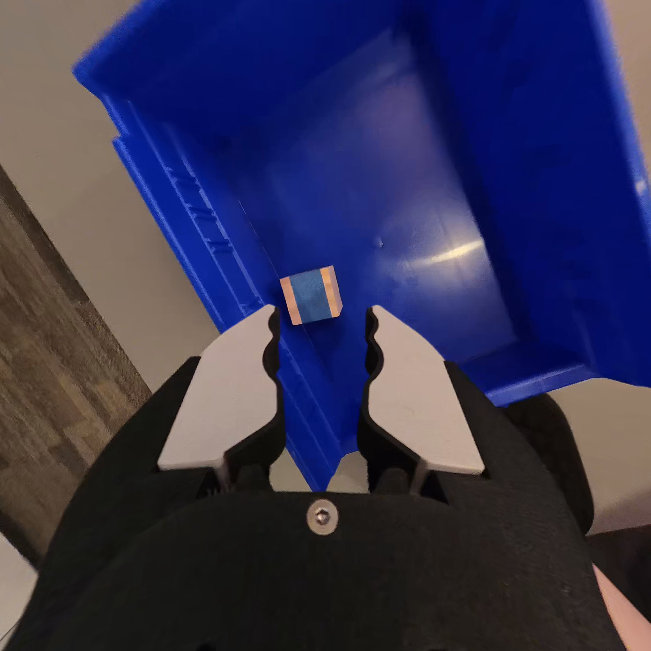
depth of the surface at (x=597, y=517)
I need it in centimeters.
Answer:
approx. 27.0 cm
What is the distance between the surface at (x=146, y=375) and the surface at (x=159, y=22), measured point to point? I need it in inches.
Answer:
approx. 11.4 in
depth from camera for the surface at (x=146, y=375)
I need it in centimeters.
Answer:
approx. 30.1 cm
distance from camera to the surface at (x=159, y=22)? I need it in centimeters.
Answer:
approx. 13.1 cm
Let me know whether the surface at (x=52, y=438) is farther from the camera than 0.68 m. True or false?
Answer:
true
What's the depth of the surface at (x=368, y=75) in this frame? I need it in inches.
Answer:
approx. 8.0 in
